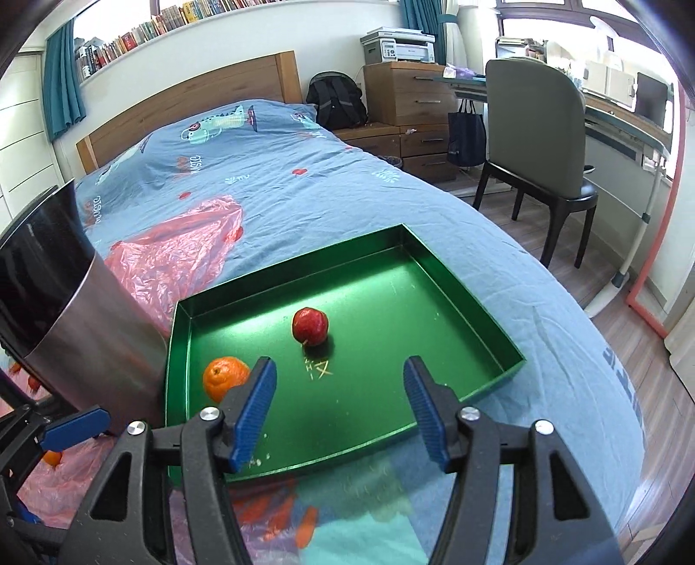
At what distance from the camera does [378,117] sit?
1460 millimetres

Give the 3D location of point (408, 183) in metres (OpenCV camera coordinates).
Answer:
(0.142, -0.221, 0.502)

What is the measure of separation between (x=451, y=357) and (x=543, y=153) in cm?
83.9

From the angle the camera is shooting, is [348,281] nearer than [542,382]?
No

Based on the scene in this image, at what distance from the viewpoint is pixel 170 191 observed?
2.431 ft

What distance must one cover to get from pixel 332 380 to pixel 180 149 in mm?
1185

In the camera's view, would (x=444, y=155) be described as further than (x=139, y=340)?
Yes

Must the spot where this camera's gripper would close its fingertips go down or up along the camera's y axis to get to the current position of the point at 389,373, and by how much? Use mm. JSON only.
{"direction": "down", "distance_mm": 34}

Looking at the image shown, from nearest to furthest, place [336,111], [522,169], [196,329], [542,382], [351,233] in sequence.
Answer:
[542,382], [196,329], [351,233], [522,169], [336,111]

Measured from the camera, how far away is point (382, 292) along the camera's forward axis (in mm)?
288

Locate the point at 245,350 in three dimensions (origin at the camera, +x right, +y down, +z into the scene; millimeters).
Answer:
(-96, 60, 260)

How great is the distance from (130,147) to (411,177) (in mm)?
1721

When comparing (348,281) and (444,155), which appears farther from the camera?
(444,155)

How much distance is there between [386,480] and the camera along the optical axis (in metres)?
0.16

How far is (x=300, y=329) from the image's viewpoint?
235mm

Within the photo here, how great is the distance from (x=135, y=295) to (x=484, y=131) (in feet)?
5.80

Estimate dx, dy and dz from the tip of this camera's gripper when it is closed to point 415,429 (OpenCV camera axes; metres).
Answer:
(0.052, 0.060, 0.035)

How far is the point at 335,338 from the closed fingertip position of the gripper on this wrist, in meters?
0.13

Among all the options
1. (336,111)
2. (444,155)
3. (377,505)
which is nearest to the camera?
(377,505)

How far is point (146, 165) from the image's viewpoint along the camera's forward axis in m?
0.82

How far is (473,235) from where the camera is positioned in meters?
0.33

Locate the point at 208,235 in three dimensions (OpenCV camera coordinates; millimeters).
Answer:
(-234, -100, 432)

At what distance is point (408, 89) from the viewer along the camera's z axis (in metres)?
1.19

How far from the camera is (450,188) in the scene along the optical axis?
1548 millimetres

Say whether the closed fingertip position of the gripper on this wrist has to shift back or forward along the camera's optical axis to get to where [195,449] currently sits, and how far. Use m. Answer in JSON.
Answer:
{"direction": "back", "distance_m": 0.072}

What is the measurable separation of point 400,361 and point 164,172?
1136mm

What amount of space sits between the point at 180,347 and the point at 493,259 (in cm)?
38.0
